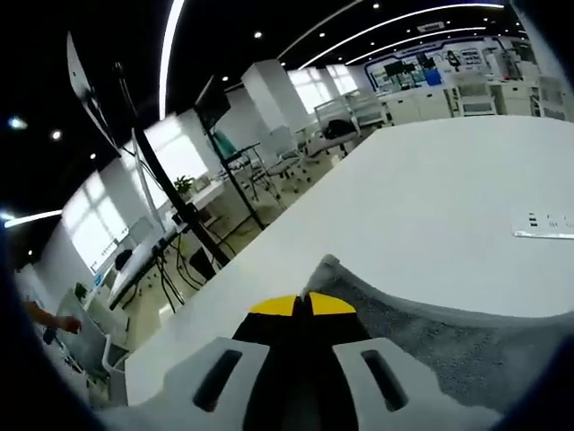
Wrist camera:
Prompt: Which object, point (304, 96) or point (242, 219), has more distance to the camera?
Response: Point (304, 96).

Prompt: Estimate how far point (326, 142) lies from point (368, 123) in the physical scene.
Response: 0.65 metres.

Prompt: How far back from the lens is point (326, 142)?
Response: 2.32 metres.

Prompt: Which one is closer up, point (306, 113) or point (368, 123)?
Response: Point (368, 123).

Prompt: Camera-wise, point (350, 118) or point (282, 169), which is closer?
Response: Point (350, 118).

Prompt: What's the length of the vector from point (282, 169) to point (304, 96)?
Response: 3.31 metres.

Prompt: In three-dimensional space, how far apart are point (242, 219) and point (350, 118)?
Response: 2.18 metres.

